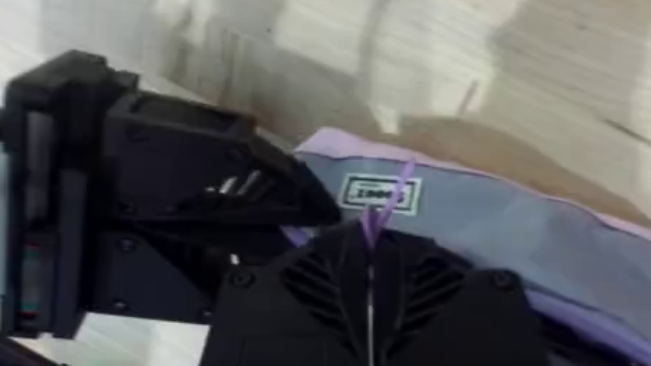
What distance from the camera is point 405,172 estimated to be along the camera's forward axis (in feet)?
0.84

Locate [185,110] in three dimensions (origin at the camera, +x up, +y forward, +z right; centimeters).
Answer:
(2.7, 20.4, -5.2)

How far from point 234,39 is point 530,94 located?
0.549 ft

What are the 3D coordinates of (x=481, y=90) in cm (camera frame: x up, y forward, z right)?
(4.9, 27.3, 8.2)

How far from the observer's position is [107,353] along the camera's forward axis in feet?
1.46

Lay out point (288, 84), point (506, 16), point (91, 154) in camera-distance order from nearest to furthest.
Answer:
point (91, 154) → point (506, 16) → point (288, 84)

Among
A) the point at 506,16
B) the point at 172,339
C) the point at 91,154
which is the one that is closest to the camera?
the point at 91,154

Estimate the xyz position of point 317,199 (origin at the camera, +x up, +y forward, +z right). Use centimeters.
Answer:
(-0.7, 22.5, -0.3)

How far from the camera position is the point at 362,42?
11.26 inches

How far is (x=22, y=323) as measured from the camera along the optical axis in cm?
20.7

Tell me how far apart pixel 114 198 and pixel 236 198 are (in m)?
0.04

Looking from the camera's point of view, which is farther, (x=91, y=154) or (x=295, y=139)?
(x=295, y=139)

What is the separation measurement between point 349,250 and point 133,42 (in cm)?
23.2

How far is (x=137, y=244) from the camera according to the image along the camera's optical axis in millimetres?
209

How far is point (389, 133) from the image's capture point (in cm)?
29.8

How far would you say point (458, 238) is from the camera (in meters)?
0.23

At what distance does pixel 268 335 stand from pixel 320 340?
0.01 metres

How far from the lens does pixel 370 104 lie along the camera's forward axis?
0.972 feet

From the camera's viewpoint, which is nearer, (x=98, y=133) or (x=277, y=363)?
(x=277, y=363)

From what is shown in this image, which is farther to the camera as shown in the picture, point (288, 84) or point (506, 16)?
point (288, 84)

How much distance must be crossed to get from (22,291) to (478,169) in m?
0.22

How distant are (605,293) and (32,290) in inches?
8.91

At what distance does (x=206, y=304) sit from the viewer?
22.0 centimetres
